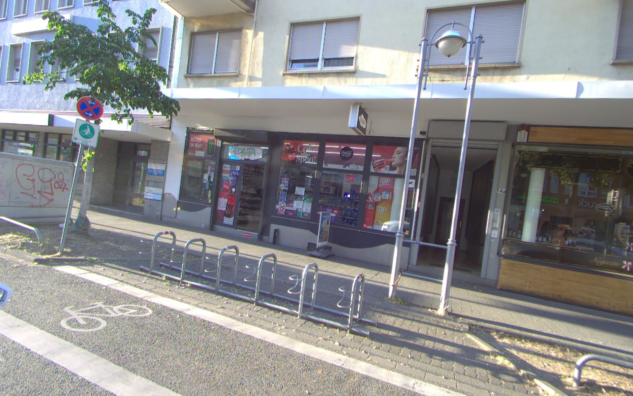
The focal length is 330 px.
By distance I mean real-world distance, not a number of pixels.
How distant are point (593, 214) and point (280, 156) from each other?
1442cm

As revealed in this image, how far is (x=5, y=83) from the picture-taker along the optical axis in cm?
1576

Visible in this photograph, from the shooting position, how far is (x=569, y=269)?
22.6 ft

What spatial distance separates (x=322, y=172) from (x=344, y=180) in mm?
5637

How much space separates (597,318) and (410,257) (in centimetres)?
368

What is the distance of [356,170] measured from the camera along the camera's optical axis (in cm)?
885

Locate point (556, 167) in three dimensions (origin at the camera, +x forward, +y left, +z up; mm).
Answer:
(7101, -5212, 834)

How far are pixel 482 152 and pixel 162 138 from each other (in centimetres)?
1016

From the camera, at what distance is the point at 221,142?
1057 centimetres

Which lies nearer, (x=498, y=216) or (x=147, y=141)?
(x=498, y=216)

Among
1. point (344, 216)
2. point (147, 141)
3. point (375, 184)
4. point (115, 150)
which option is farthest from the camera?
point (115, 150)

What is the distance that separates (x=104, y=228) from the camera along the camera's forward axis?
8945 mm

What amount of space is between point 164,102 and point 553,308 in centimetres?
891

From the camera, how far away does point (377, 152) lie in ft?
28.4

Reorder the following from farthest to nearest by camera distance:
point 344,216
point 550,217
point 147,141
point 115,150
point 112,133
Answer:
1. point 550,217
2. point 115,150
3. point 147,141
4. point 112,133
5. point 344,216

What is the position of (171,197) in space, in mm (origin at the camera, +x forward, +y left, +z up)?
(11484, 5152, 322)

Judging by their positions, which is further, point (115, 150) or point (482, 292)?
point (115, 150)

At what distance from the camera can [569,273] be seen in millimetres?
6904

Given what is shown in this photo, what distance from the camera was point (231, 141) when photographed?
10336 millimetres

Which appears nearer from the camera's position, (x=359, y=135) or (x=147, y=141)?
(x=359, y=135)

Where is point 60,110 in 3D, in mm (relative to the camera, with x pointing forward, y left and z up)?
(14040, 11115, 4016)

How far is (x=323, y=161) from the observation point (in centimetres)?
924

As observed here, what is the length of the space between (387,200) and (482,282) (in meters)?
2.89
